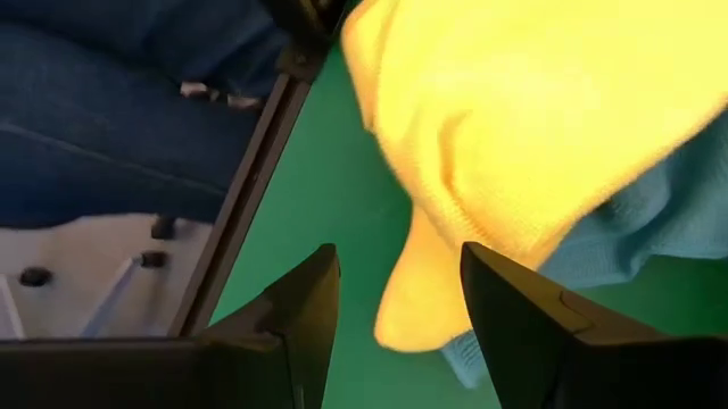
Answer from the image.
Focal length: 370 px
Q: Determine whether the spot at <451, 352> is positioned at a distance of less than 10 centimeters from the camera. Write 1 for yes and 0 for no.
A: 0
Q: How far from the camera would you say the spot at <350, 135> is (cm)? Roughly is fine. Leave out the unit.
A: 20
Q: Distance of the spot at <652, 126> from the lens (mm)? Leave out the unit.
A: 114
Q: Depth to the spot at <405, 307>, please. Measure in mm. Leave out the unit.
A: 166
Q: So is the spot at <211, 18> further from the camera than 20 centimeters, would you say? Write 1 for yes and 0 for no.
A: 1
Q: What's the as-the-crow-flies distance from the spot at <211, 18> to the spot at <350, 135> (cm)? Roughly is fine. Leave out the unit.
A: 27
